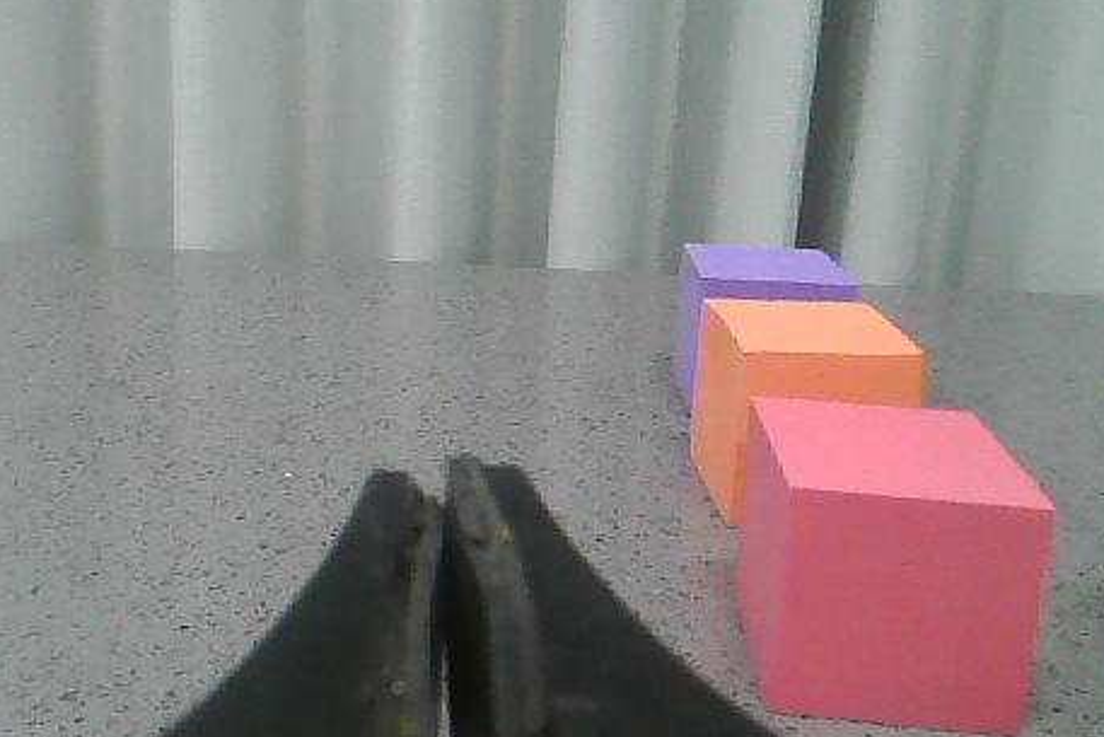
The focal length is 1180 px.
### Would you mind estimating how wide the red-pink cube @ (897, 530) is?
It measures about 7.3 cm.

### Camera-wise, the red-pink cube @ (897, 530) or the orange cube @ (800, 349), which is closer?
The closer one is the red-pink cube.

